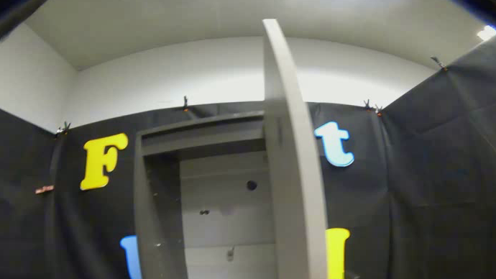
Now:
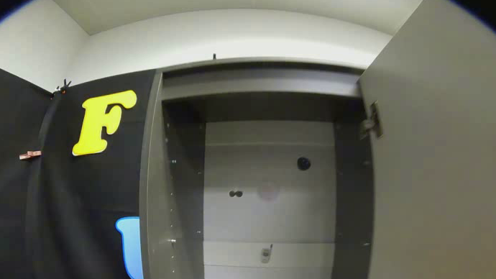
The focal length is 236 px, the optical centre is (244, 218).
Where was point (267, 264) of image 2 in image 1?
[231, 262]
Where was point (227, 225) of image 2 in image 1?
[200, 236]
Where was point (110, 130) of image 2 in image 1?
[109, 168]
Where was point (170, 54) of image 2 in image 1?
[152, 94]
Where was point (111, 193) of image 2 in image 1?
[113, 220]
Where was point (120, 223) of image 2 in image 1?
[123, 241]
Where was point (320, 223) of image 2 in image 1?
[268, 229]
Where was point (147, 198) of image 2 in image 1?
[140, 224]
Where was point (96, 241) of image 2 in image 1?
[104, 257]
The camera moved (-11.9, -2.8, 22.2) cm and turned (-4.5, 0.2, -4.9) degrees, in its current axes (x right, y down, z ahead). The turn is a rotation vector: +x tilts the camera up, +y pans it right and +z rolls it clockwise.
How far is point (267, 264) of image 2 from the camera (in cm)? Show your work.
Same point in image 1: (231, 262)
Lens distortion: too large to triangulate
Estimated depth ≈ 59.9 cm
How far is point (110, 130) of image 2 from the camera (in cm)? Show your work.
Same point in image 1: (109, 168)
Lens distortion: too large to triangulate
Estimated depth ≈ 78.8 cm
